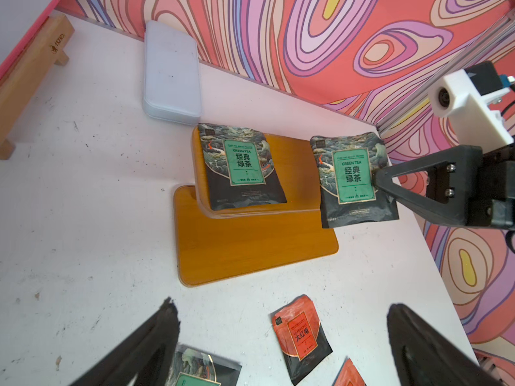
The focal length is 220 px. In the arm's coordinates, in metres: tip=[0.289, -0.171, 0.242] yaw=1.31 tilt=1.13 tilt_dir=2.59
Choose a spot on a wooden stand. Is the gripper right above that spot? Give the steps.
Wooden stand: pixel (23, 71)
Where the gripper would land: (183, 335)
Offset right in the image ~ -0.228 m
Offset up in the image ~ 0.222 m
Image right, in the arm's axes = (cos(yaw), sin(yaw)) = (cos(1.31), sin(1.31)) = (0.258, 0.966)
Image up, in the arm's axes = (-sin(yaw), cos(yaw)) = (-0.966, 0.258)
Move = offset right * image right + offset up * image up = -0.228 * (0.258, 0.966) + 0.222 * (-0.966, 0.258) = (-0.273, -0.163) m
Target = tip + move = (0.289, -0.171) + (-0.273, -0.163) = (0.016, -0.334) m
Length of the move = sqrt((-0.273)**2 + (-0.163)**2) = 0.318 m
Lined up (within 0.02 m)? 0.318 >= 0.02, so no
